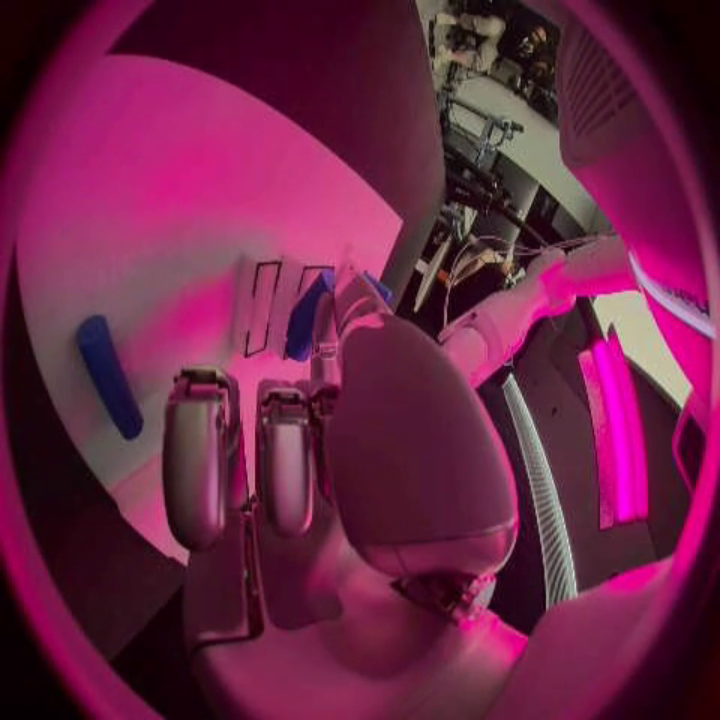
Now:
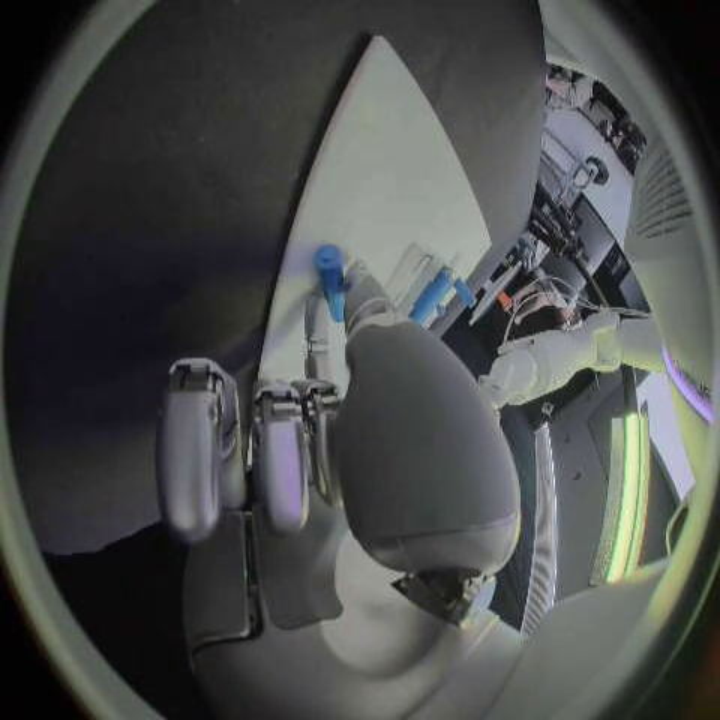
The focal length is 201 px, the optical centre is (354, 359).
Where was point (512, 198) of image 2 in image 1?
[413, 157]
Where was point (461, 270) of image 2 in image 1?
[366, 263]
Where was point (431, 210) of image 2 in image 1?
[249, 198]
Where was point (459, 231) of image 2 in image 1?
[334, 213]
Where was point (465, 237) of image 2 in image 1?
[351, 219]
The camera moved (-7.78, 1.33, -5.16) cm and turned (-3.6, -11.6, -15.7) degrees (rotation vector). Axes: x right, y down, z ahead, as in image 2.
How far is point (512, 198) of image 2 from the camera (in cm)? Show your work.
Same point in image 1: (413, 157)
Lens distortion: too large to triangulate
Depth ≈ 22.4 cm
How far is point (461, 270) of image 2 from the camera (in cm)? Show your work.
Same point in image 1: (366, 263)
Lens distortion: too large to triangulate
Depth ≈ 28.6 cm
